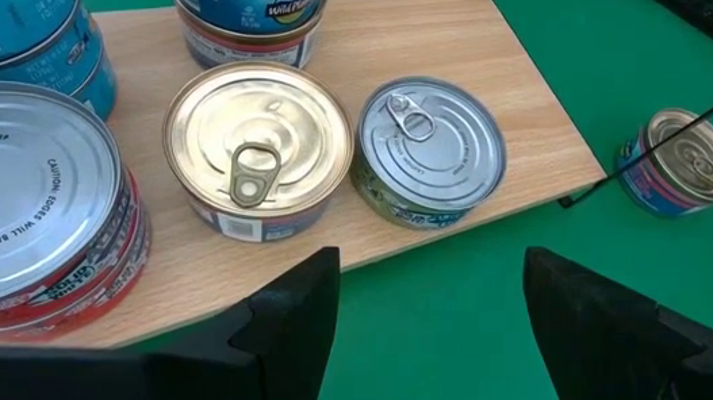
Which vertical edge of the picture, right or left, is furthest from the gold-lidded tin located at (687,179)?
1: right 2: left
2: left
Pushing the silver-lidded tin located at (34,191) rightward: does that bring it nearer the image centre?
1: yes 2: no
1: yes
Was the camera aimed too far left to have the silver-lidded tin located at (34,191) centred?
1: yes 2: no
2: no
